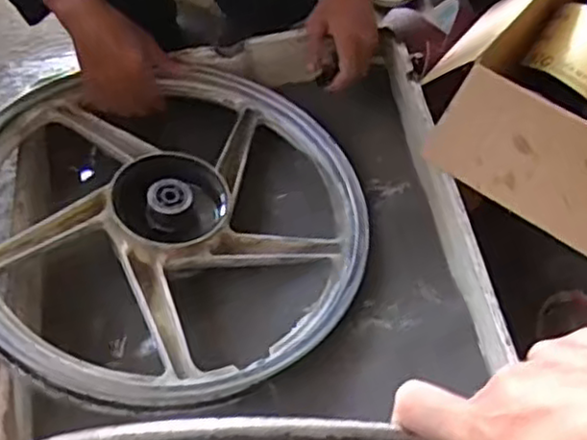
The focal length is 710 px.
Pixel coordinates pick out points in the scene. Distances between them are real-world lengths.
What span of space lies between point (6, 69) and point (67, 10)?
0.349 metres

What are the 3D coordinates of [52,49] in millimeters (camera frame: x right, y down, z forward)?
(-374, -265, 1112)

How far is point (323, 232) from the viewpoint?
2.684 feet

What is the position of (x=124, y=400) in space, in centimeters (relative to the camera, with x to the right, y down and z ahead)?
(-15.5, 16.6, 65.8)

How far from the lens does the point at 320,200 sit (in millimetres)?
842

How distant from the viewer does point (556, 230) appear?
69.9cm

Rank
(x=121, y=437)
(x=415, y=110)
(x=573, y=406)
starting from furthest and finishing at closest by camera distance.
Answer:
(x=415, y=110) > (x=121, y=437) > (x=573, y=406)

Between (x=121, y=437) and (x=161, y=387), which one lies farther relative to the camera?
(x=161, y=387)

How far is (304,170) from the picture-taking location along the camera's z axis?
0.863 m

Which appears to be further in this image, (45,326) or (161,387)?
(45,326)

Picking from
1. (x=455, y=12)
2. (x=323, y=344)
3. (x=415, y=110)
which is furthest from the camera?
(x=455, y=12)

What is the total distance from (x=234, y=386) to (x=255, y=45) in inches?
17.14

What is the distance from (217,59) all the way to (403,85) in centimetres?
23.7

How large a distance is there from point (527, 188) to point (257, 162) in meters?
0.321

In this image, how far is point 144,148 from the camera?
32.19 inches

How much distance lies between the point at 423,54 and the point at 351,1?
116 millimetres

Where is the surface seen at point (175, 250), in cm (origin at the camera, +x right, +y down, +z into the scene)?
(-12.4, 3.2, 75.0)

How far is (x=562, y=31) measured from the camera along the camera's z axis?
32.78 inches

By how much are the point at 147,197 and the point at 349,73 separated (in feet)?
0.937

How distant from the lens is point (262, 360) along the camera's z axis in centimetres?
69.3

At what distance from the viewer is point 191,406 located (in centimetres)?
69.0

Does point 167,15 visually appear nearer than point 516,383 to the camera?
No

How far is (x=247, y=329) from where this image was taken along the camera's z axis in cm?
75.0
